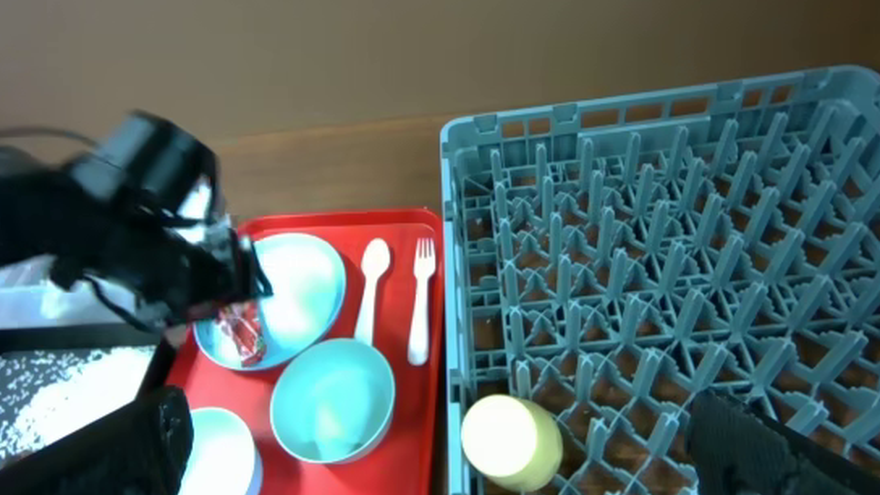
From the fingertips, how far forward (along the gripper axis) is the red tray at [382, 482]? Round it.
about 26 cm
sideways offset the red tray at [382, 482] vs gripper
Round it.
left by 5 cm
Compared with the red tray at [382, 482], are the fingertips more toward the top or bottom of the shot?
top
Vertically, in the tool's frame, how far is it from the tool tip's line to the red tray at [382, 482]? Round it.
down by 34 cm
